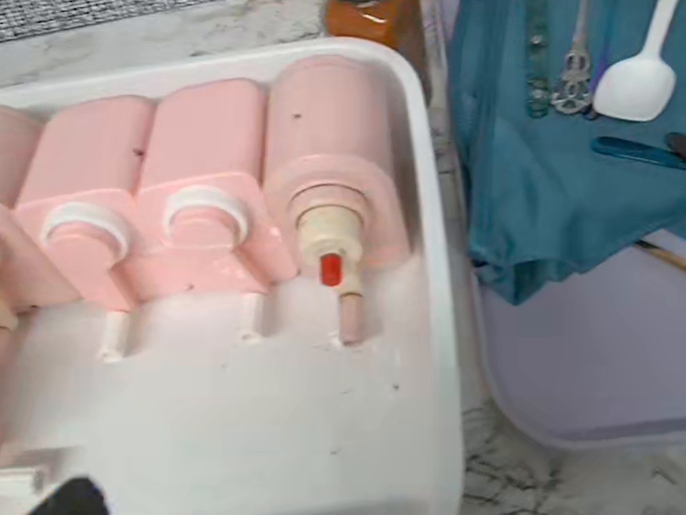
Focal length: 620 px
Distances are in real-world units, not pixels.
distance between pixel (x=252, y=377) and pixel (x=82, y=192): 10.6 cm
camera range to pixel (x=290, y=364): 29.8 cm
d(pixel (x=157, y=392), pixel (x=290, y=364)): 6.2 cm
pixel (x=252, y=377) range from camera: 30.0 cm
